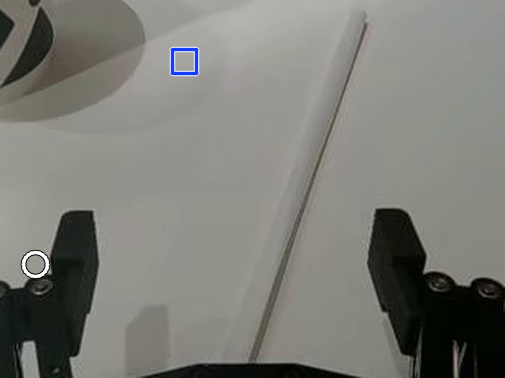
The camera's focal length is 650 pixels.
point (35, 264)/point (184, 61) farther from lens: point (184, 61)
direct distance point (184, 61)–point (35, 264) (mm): 116
